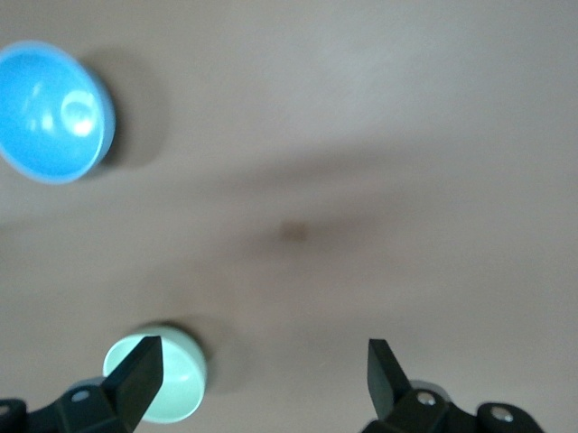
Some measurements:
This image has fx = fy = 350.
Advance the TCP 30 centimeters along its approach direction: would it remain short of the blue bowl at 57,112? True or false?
False.

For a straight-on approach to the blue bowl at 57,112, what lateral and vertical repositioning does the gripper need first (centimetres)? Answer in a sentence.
The move is 25.0 centimeters left and 15.2 centimeters up.

